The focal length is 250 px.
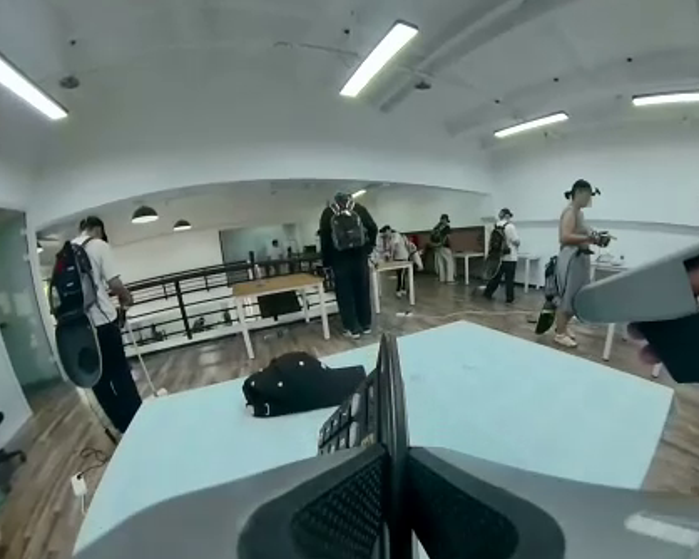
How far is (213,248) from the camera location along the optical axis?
18.970 ft

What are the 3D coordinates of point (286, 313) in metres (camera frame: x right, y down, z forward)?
(-0.987, 0.519, 3.946)

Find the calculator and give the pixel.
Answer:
(385,402)

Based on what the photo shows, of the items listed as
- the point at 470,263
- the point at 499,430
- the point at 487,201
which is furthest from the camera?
the point at 470,263

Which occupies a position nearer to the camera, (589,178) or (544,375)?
(544,375)

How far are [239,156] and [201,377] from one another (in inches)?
109.72

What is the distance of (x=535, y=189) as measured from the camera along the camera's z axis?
413.9 cm

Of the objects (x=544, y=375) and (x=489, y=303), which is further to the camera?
(x=489, y=303)

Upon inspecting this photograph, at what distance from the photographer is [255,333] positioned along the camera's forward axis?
344.9 centimetres

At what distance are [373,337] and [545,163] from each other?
4612 mm

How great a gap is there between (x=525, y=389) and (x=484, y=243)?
587.3 centimetres

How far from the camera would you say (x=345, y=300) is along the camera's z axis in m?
2.912

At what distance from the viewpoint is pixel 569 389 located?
1.367 ft

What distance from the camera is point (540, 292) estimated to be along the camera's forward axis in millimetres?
4331

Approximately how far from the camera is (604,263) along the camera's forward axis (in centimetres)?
283.4

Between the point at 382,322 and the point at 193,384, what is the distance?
237.9 centimetres

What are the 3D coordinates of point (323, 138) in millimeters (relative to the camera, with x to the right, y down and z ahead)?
(-433, -2134, 3721)

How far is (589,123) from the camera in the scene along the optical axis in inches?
110.50
